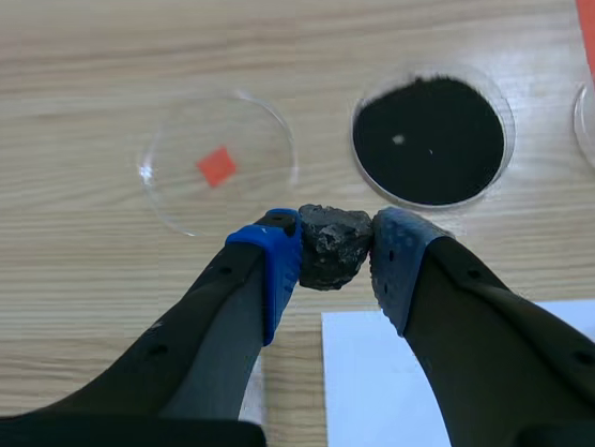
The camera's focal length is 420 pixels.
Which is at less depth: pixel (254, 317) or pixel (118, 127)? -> pixel (254, 317)
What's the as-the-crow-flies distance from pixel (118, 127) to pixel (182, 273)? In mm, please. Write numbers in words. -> one hundred two millimetres
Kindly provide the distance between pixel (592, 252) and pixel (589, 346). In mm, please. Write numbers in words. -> one hundred seventy-six millimetres
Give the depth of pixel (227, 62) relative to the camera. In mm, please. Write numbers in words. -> two hundred sixty-two millimetres
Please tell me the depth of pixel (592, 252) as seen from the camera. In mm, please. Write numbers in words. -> two hundred seventeen millimetres
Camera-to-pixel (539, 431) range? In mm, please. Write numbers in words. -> fifty-two millimetres
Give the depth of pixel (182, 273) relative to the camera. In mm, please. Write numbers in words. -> two hundred thirty-four millimetres
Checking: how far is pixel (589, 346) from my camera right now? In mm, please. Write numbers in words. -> seventy-three millimetres
